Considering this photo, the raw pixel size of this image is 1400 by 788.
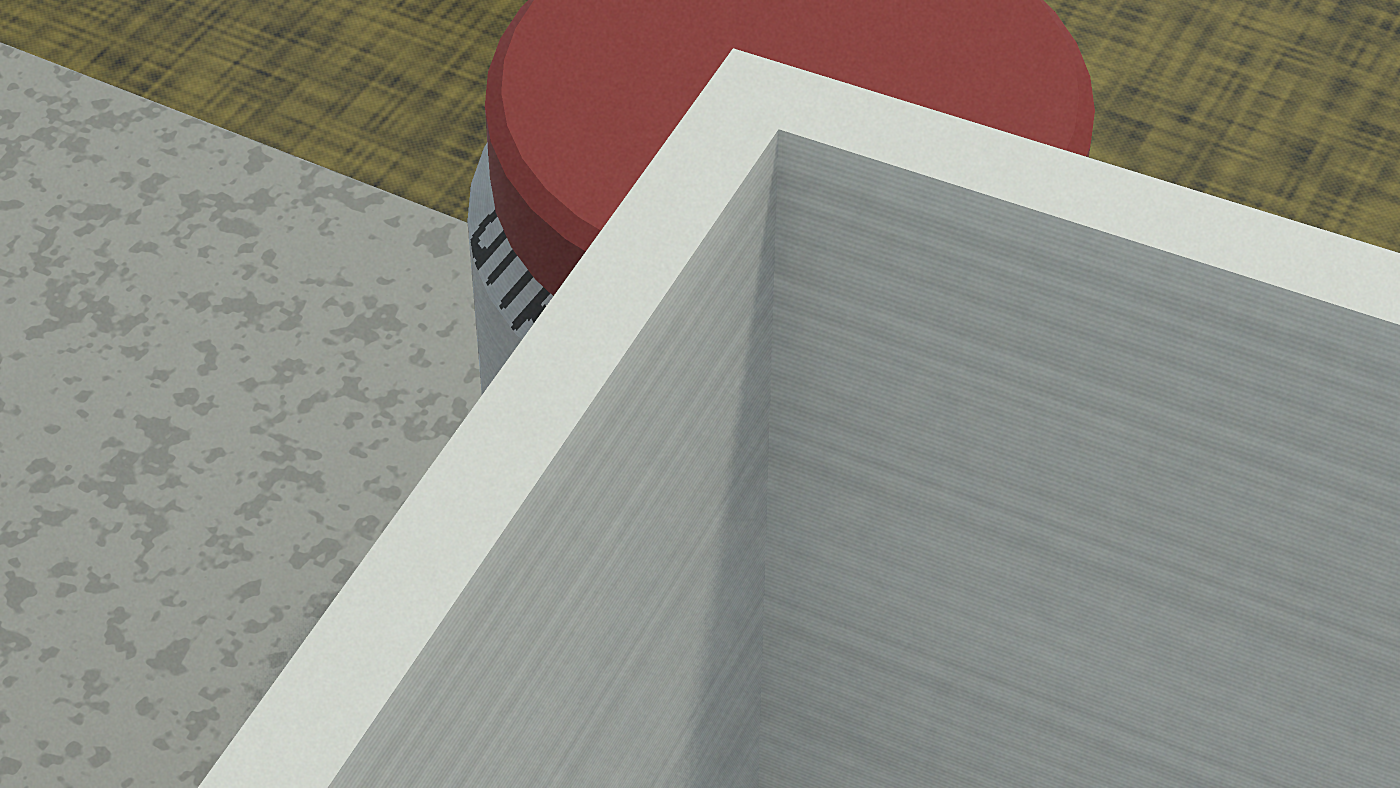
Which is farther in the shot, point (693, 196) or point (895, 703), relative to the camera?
point (895, 703)

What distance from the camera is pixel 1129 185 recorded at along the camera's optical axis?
0.719 ft

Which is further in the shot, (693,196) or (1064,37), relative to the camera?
(1064,37)

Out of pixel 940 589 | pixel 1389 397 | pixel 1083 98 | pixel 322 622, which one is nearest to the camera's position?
pixel 322 622

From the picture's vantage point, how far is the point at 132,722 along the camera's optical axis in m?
0.392

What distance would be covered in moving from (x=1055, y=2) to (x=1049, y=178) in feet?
4.202

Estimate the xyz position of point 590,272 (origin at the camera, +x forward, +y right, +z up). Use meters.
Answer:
(0.212, -0.008, 0.009)

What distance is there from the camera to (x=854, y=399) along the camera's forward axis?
24.2cm

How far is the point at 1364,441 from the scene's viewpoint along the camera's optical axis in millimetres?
218

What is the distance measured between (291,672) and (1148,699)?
9.7 cm

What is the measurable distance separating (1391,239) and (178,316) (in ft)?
3.279

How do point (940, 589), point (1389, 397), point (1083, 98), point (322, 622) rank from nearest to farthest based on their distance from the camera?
point (322, 622) → point (1389, 397) → point (940, 589) → point (1083, 98)

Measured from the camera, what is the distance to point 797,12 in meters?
0.323

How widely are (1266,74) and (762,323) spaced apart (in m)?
1.243

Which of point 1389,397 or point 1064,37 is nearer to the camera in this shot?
point 1389,397

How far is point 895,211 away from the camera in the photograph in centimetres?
22.4

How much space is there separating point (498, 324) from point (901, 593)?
0.261ft

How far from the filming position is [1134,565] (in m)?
0.241

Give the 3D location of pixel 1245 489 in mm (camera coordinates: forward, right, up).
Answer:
(228, 45, -8)

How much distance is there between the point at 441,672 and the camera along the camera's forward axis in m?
0.192

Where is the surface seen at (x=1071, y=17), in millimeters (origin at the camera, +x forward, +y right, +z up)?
(1466, 199, 202)

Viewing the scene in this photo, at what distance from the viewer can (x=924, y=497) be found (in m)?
0.247

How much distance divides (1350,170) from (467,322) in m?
1.011
